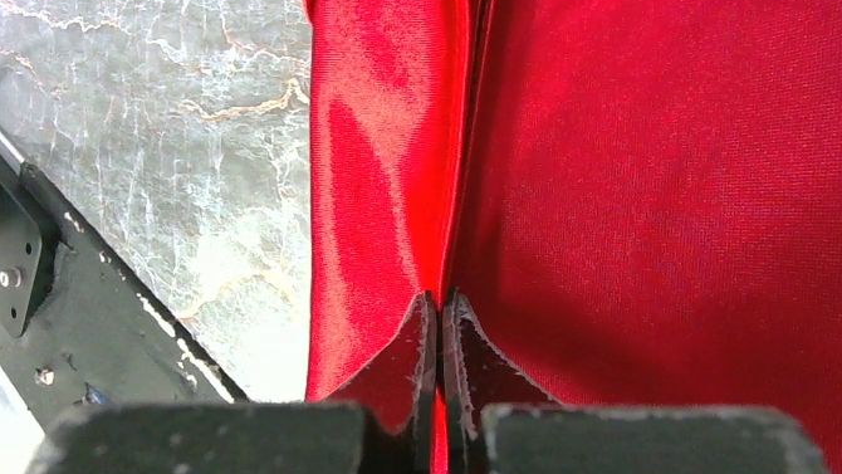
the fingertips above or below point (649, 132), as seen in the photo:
Below
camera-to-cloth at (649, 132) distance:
4.9 inches
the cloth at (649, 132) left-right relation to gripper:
Right
